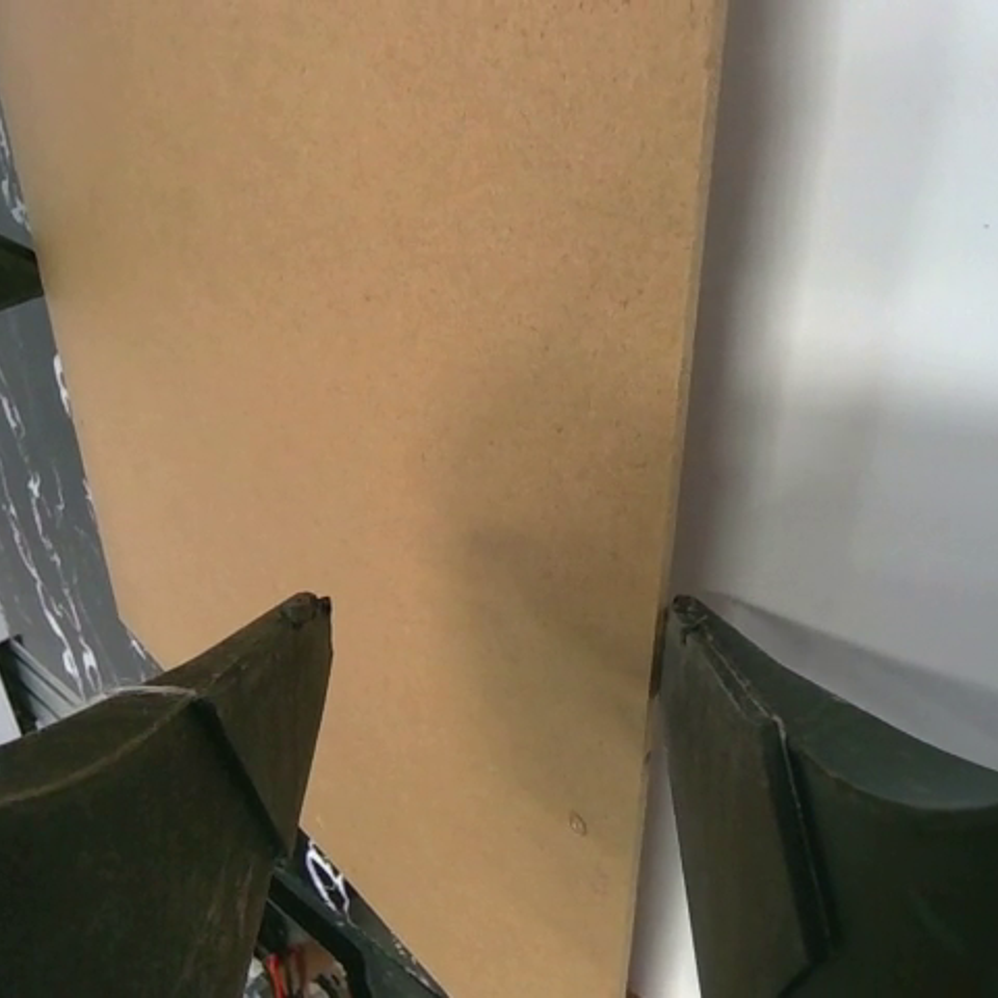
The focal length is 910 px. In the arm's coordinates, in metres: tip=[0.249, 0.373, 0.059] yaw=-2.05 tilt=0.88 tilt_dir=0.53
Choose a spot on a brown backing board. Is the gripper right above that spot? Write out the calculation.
Brown backing board: at (364, 196)
Spot straight below the gripper: (568, 572)
Offset right in the image ~ -0.055 m
Offset up in the image ~ 0.060 m
Image right, in the arm's axes = (cos(yaw), sin(yaw)) = (cos(-2.05), sin(-2.05)) = (-0.461, -0.887)
Image up, in the arm's axes = (-sin(yaw), cos(yaw)) = (0.887, -0.461)
Move = offset right * image right + offset up * image up = -0.055 * (-0.461, -0.887) + 0.060 * (0.887, -0.461) = (0.079, 0.021) m
New position = tip + move = (0.249, 0.373) + (0.079, 0.021) = (0.328, 0.394) m
Length of the move = sqrt(0.079**2 + 0.021**2) = 0.082 m
Lined up (within 0.02 m)? 0.082 >= 0.02, so no
